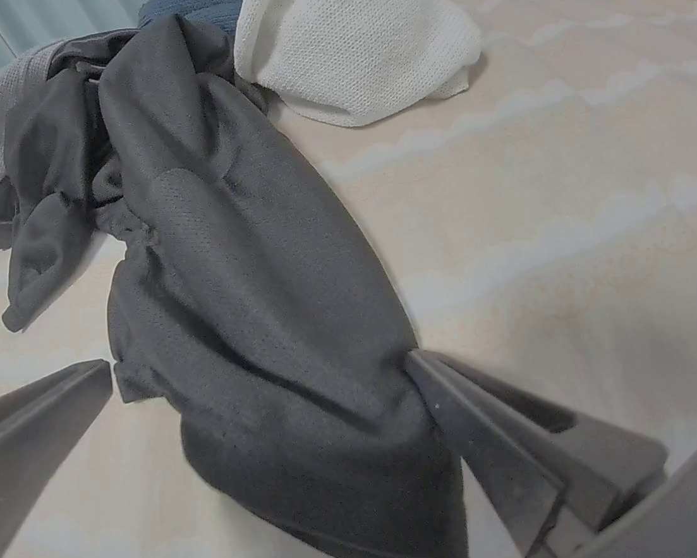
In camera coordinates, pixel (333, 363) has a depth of 95 millimetres.
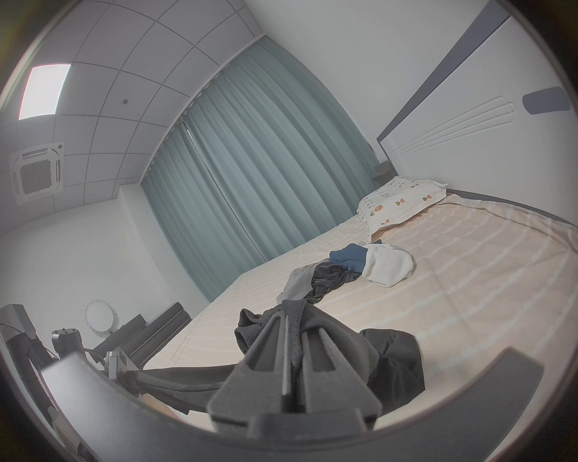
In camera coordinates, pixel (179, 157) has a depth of 1913 millimetres.
